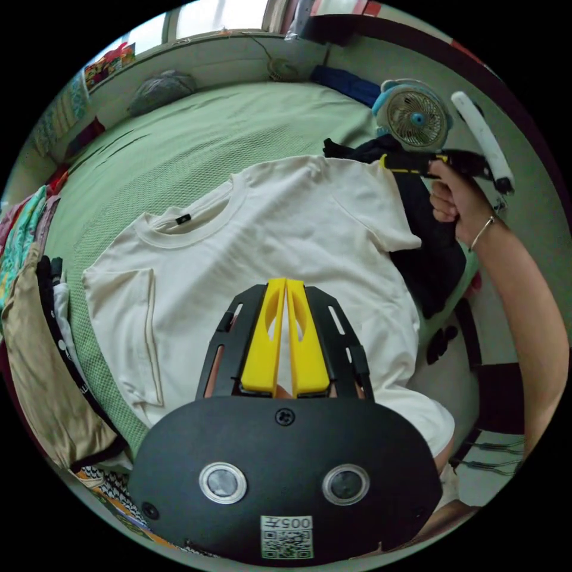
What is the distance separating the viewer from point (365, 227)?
251mm

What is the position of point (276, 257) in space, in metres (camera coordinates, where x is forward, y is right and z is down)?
(0.231, -0.018, -0.046)

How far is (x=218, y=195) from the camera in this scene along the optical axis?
241mm

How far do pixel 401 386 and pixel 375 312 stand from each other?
15.9 centimetres

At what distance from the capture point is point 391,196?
0.263 meters

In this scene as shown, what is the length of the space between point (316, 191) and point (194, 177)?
23.1cm

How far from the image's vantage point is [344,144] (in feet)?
1.004

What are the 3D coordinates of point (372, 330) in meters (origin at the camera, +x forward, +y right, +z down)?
(0.219, 0.119, 0.058)

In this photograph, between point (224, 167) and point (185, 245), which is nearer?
point (185, 245)

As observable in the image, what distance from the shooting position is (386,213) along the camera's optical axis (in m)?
0.255

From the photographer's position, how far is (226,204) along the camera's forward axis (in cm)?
23.6

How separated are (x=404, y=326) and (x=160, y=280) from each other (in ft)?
1.238

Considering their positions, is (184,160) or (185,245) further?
(184,160)

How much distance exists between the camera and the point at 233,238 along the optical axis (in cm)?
21.8

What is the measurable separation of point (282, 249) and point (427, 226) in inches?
12.97

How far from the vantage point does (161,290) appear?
19.5cm

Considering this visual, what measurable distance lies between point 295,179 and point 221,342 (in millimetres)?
278

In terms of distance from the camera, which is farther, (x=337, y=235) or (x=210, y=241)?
(x=337, y=235)

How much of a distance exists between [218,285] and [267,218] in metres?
0.119

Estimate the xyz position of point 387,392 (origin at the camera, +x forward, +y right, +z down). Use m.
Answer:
(0.212, 0.159, 0.166)

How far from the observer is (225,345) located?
75mm
